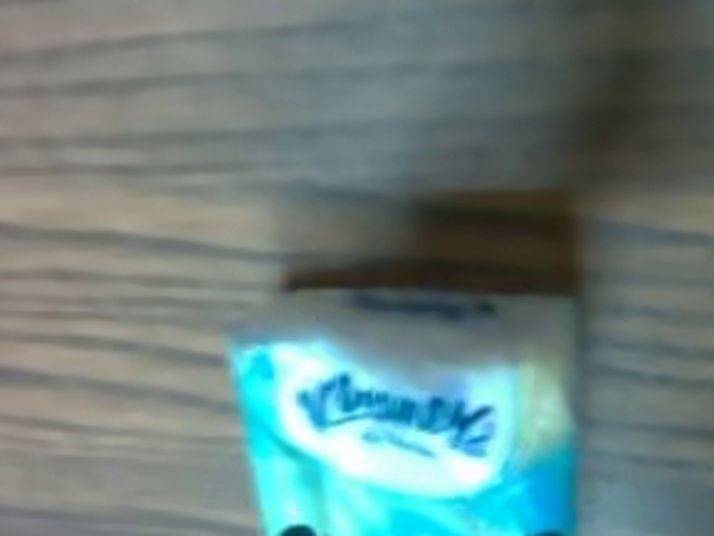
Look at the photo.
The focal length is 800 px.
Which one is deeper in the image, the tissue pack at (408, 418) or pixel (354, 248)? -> pixel (354, 248)
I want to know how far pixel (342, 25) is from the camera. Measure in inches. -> 4.9 inches
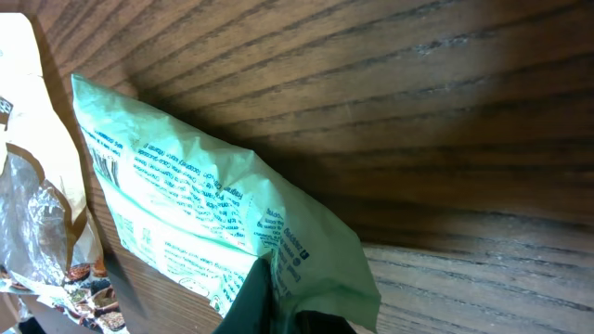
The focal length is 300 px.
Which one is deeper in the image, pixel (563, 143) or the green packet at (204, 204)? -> the green packet at (204, 204)
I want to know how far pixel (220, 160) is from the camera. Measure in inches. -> 3.3 inches
